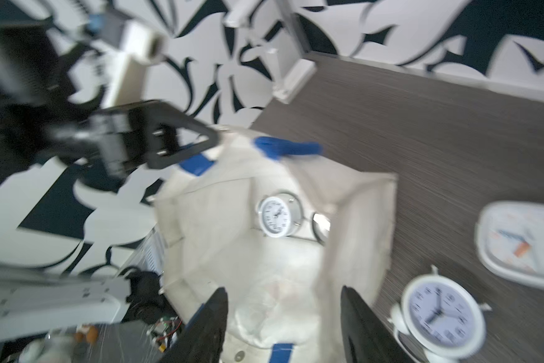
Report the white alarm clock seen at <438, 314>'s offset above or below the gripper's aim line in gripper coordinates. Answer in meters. Go 0.185 m down.
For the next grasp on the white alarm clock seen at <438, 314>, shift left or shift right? right
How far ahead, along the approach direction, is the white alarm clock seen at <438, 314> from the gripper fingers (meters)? 0.110 m more.
